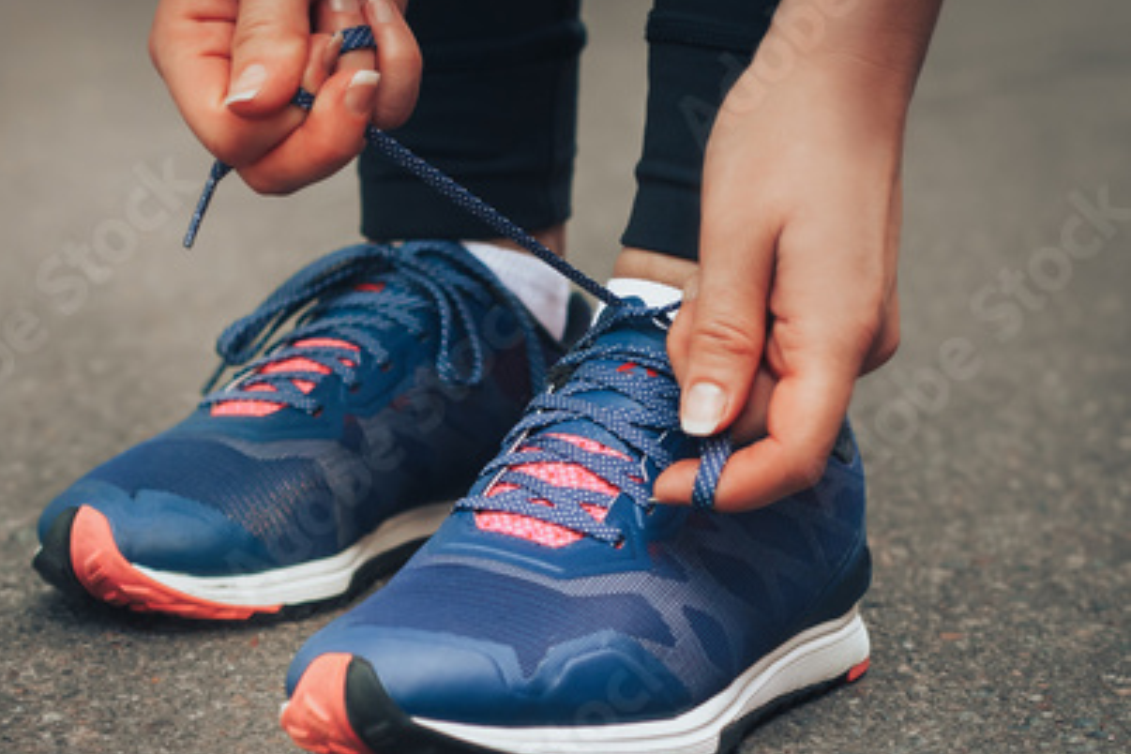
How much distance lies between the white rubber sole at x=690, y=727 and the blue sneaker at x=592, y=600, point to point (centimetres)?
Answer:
5.7cm
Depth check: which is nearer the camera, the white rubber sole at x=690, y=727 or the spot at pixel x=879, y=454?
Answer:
the white rubber sole at x=690, y=727
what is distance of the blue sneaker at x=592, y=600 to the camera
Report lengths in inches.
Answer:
31.0in
